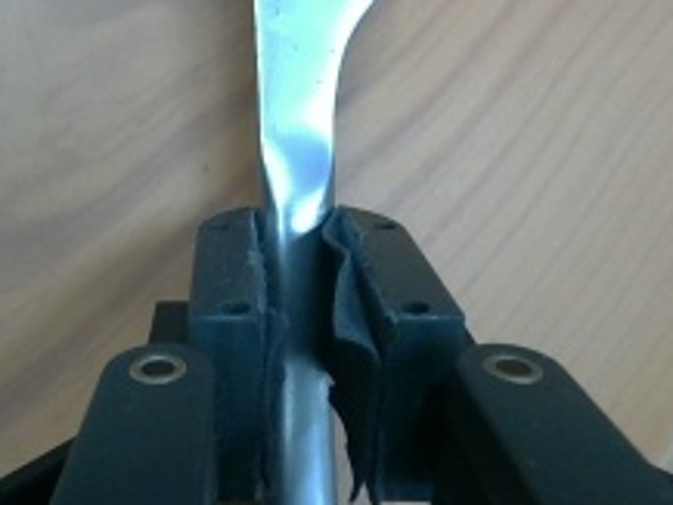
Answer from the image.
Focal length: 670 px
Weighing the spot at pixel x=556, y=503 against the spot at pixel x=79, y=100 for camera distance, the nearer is the spot at pixel x=556, y=503.
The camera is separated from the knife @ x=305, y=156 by 10 cm.
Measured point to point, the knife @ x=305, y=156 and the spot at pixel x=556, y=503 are 6 cm apart.
